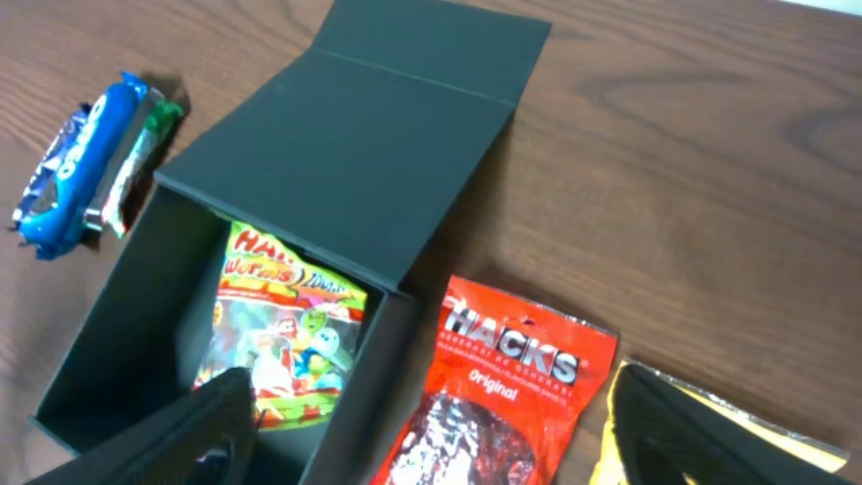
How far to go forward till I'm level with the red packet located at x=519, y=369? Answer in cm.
14.4 cm in the pointing direction.
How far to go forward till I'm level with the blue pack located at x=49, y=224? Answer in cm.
27.7 cm in the pointing direction.
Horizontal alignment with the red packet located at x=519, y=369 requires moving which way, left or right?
Hmm, right.
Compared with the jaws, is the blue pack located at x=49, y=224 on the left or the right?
Left, no doubt.
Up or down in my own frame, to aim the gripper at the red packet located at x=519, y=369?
Shift down.
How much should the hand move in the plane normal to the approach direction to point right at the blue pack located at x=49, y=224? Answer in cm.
It's 33.4 cm left and 7.4 cm down in the gripper's frame.
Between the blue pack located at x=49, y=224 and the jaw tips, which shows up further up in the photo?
The blue pack located at x=49, y=224 is further up in the photo.
